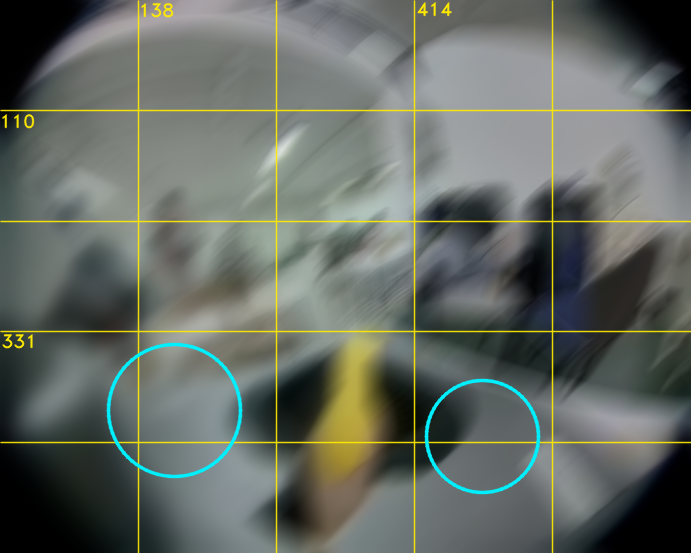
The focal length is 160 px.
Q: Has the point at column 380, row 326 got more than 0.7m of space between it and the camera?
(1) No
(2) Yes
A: 2
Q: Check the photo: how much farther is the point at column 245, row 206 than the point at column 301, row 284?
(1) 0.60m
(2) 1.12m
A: 2
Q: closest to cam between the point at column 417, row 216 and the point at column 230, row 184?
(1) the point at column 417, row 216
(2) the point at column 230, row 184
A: 1
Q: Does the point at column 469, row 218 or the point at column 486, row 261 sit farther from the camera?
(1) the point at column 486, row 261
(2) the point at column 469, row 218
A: 2
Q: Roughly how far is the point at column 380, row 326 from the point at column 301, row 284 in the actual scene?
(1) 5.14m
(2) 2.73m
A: 2
